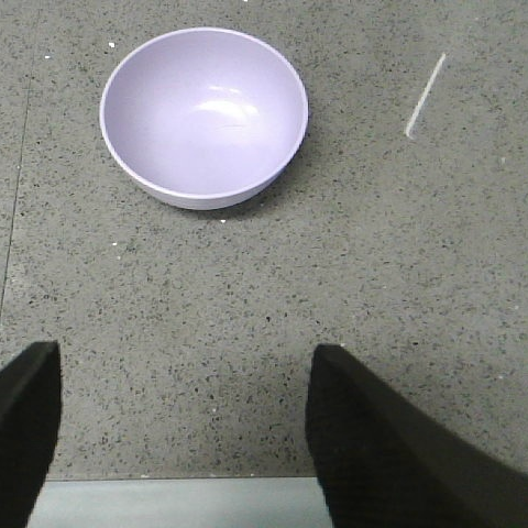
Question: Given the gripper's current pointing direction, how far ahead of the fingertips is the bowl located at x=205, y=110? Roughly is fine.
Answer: Along where the gripper points, the separation between its tips and the bowl located at x=205, y=110 is 31 cm.

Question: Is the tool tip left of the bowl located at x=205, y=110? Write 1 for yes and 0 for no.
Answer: 1

